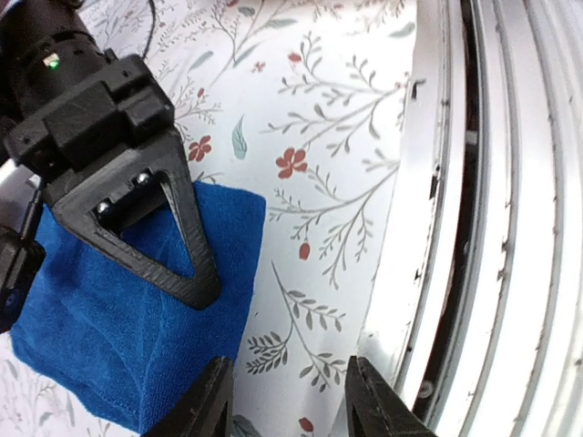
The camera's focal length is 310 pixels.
From the camera, how far is the blue towel at 97,330 in cm? No need to be exact. Return JSON.
=> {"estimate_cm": 15}
Need the left-right offset of the blue towel at 97,330 wrt the fingertips. Answer in cm. No need to be exact. Return JSON. Use signs: + is right.
=> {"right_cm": -12}
